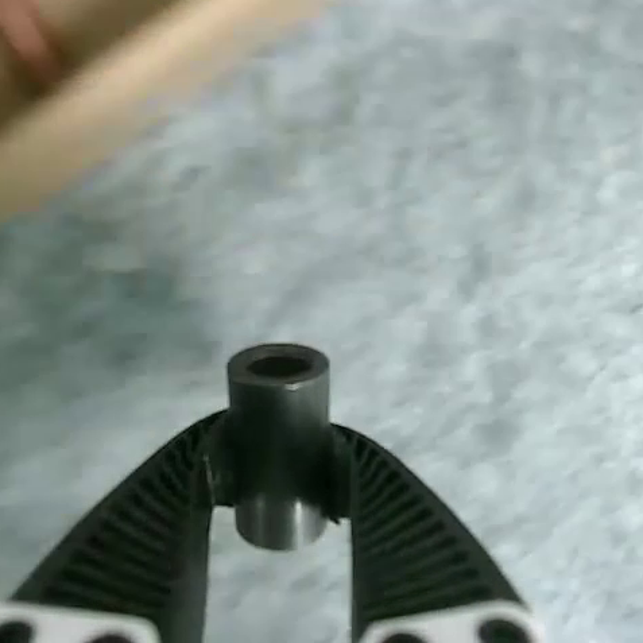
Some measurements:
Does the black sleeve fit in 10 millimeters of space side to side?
No.
